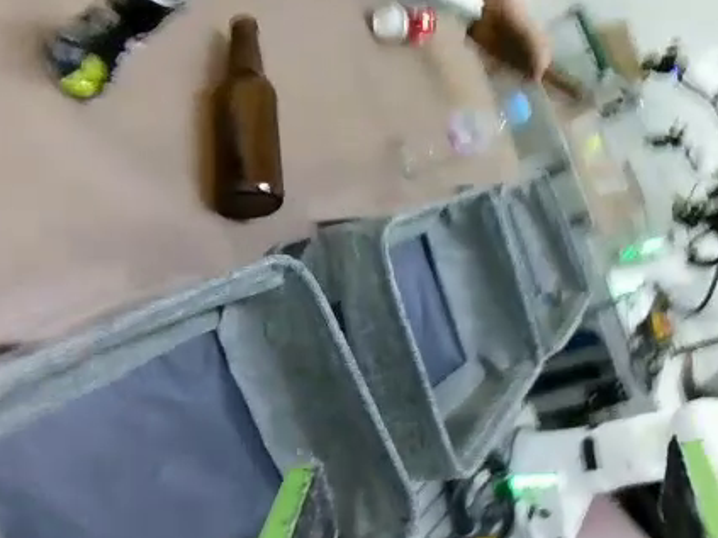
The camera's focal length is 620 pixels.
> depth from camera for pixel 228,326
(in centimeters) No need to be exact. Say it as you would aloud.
Forty-four centimetres.
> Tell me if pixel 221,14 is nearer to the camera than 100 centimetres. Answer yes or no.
Yes.
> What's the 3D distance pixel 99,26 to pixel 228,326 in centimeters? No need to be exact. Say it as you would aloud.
Twenty-three centimetres.
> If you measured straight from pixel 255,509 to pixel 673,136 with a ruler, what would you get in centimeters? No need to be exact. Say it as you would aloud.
Two hundred sixty-seven centimetres.
